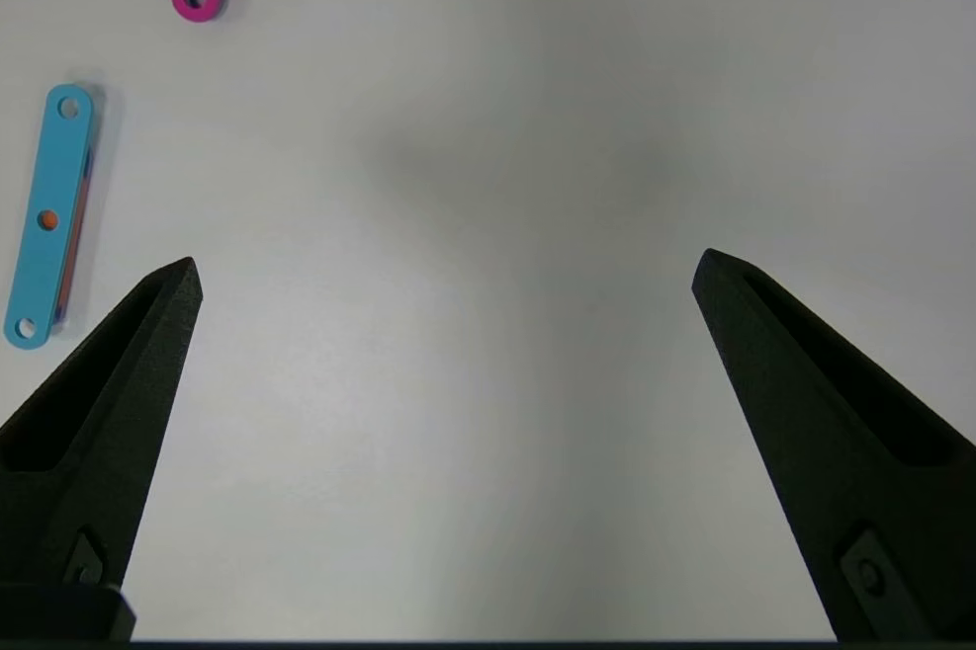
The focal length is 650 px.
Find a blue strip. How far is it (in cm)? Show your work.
Pixel: (65, 129)
Edges: (26, 348), (77, 85)
Size in pixels = √((77 − 26)² + (348 − 85)²) = 268 px
Real size ≈ 11.9 cm
Depth = focal length × real size / size in pixels = 650 × 11.9 / 268 = 28.9 cm
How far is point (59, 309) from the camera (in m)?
0.300
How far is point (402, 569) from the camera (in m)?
0.315
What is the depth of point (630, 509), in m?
0.308
